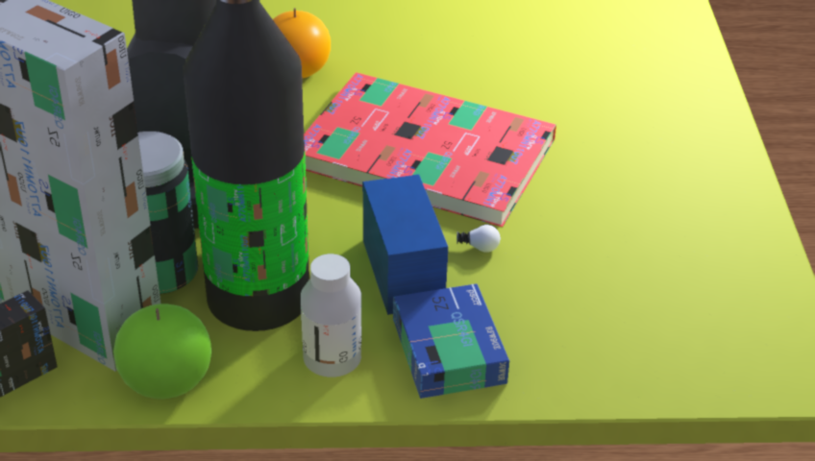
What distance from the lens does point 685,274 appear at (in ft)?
3.939

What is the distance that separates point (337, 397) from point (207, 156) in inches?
8.54

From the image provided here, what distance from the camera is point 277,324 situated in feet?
3.731

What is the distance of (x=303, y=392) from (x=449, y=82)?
1.503 feet

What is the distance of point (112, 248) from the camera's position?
1031mm

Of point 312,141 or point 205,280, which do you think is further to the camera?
point 312,141

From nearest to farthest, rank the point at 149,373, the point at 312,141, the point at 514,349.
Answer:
the point at 149,373, the point at 514,349, the point at 312,141

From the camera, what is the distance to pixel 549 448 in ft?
6.966

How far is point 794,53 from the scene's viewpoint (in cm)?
300.2

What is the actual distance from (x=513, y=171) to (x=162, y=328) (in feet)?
1.290

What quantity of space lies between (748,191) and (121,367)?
24.01 inches

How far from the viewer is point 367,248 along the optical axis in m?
1.207

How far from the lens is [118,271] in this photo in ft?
3.441

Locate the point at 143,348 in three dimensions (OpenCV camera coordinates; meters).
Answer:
(-0.199, 0.089, 1.033)

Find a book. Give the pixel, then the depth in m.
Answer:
(430,142), 1.310 m

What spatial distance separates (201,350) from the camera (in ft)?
3.446

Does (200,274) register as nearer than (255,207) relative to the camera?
No

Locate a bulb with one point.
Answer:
[481, 238]

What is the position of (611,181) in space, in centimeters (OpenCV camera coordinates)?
(19.4, -4.6, 129.9)
